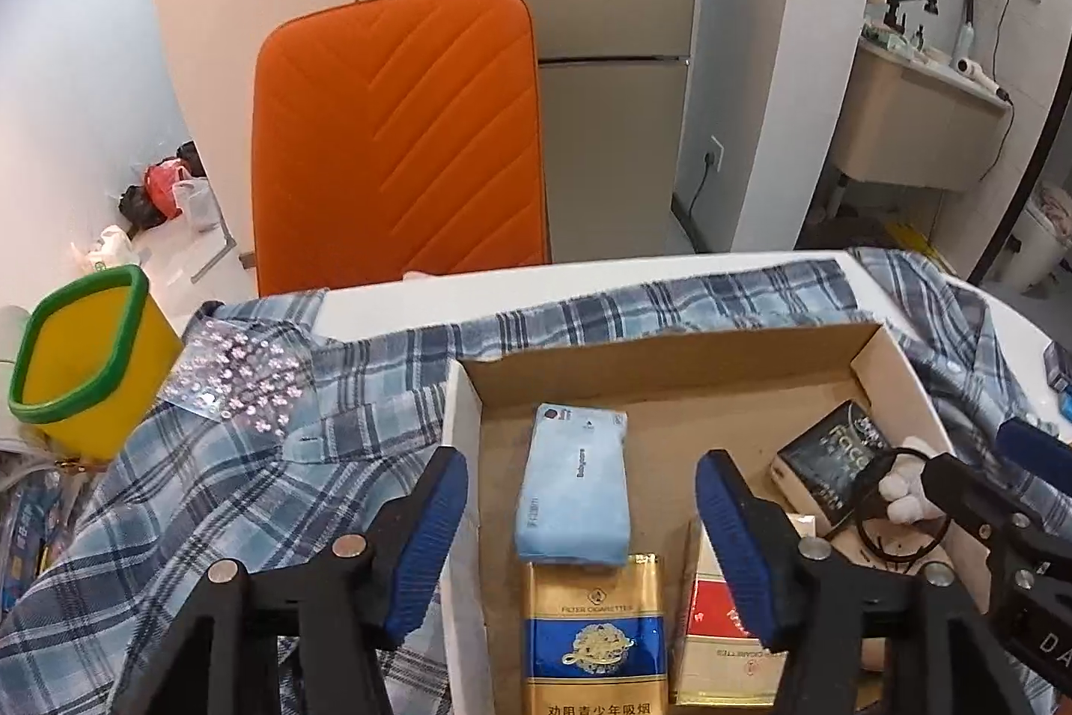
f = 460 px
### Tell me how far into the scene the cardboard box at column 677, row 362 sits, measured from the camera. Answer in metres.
0.226 m, roughly.

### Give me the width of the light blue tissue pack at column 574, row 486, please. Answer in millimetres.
Probably around 43 mm.

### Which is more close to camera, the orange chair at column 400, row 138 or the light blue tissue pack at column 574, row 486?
It's the light blue tissue pack.

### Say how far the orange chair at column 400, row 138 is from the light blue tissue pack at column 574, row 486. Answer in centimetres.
Estimated: 39.5 cm.

